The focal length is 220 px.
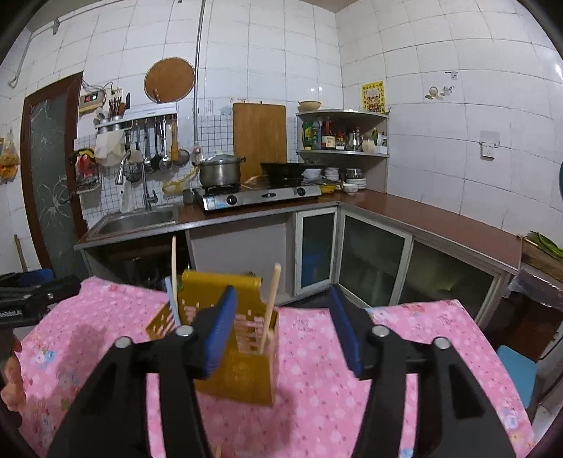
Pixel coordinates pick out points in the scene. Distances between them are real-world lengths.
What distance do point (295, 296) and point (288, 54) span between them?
1.926 meters

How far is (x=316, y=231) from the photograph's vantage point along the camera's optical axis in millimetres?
1330

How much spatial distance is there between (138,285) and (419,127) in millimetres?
2235

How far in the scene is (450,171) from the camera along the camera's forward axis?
3.537 feet

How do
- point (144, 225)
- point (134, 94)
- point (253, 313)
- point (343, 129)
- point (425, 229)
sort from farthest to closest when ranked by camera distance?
point (343, 129) > point (134, 94) > point (144, 225) > point (425, 229) > point (253, 313)

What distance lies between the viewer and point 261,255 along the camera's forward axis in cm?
127.0

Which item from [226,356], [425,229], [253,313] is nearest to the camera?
[226,356]

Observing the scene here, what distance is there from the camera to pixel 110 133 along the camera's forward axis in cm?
94.9

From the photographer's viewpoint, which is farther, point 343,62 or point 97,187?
point 343,62

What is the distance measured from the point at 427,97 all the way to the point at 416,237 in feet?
3.428

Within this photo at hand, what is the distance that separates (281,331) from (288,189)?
95.9cm

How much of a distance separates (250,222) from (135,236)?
0.603 m

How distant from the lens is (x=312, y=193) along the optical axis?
131.3cm

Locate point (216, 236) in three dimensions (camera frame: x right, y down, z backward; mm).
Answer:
(-333, 38, -1094)

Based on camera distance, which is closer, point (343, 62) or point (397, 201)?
point (397, 201)

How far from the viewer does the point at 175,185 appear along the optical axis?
1336mm

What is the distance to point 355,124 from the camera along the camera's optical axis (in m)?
1.579

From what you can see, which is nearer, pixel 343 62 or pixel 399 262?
pixel 399 262

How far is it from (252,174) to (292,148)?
0.416m

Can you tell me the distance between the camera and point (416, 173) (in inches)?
52.30

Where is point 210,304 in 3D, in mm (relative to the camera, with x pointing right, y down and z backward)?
(-93, 98, -264)

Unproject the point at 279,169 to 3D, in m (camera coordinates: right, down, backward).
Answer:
(-0.015, -0.367, -1.315)

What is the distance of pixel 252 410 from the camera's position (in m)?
0.219
